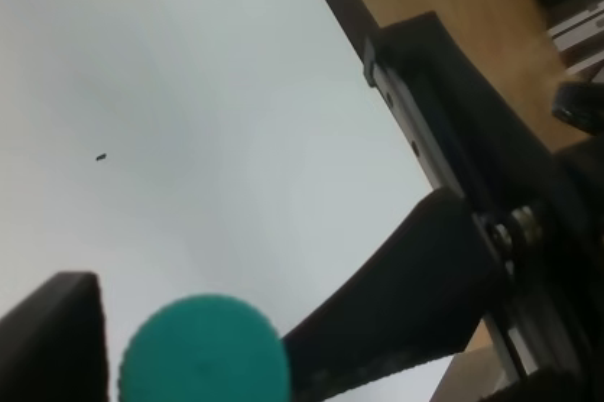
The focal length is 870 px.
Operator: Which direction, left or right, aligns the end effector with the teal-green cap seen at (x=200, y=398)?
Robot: left
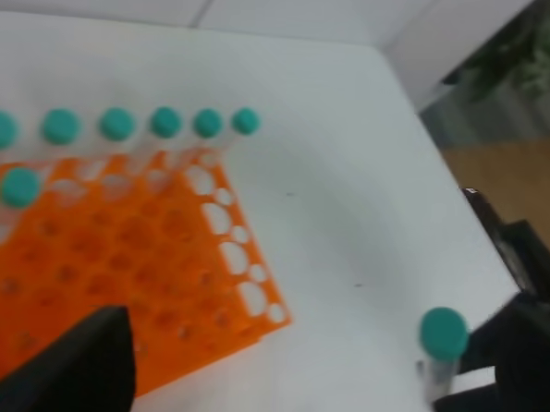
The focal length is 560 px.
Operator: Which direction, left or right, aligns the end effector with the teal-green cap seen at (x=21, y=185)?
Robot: left
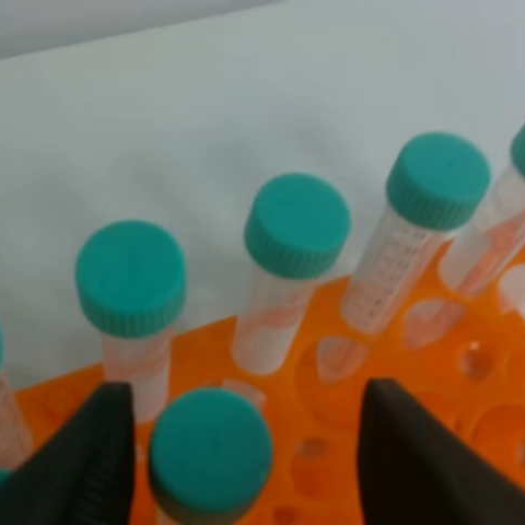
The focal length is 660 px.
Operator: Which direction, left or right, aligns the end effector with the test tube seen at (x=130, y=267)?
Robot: left
